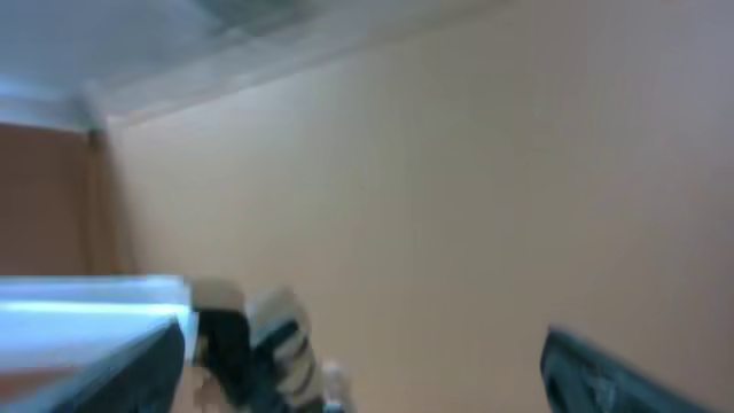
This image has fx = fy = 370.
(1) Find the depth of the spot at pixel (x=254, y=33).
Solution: Approximately 736 millimetres.
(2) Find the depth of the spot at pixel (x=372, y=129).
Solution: Approximately 676 millimetres.
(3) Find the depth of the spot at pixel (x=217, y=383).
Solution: Approximately 401 millimetres.
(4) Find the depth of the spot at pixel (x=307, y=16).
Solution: Approximately 681 millimetres.
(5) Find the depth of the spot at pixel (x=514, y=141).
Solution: Approximately 579 millimetres.
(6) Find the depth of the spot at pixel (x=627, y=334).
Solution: Approximately 540 millimetres.
